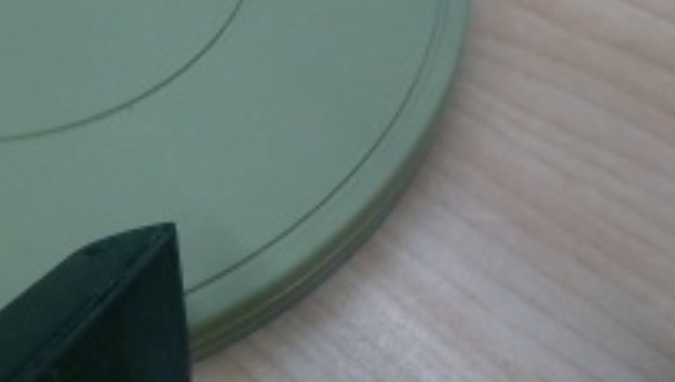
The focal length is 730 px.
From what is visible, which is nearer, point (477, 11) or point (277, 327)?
point (277, 327)

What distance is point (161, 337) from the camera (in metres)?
0.084

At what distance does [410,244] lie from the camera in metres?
0.125

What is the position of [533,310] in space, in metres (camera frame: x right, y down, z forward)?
(0.033, 0.020, 0.118)

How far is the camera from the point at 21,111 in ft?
0.427

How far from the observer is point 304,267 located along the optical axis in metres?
0.117

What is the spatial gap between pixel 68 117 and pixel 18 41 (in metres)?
0.020

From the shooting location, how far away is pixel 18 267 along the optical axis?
0.381 ft

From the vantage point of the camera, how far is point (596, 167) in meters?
0.131

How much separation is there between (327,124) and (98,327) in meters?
0.064

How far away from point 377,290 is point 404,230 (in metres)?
0.012

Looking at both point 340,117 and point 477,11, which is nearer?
point 340,117

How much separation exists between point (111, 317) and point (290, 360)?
0.153 ft

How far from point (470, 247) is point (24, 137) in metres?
0.077

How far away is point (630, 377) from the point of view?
112mm

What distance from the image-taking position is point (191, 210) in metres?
0.121

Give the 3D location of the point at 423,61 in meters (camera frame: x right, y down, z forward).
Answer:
(0.016, -0.024, 0.133)

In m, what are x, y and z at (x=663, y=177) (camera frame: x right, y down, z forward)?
(0.061, -0.003, 0.130)

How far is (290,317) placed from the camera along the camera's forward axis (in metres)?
0.120

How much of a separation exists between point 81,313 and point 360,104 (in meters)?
0.069
